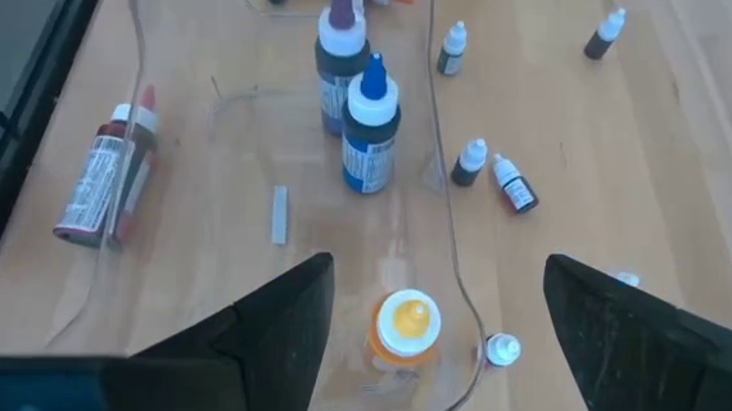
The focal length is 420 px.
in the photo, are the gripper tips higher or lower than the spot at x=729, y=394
higher

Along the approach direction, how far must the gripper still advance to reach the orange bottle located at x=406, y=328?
5.0 cm

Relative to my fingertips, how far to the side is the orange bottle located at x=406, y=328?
left: 0.9 cm

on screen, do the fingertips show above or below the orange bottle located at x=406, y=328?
above

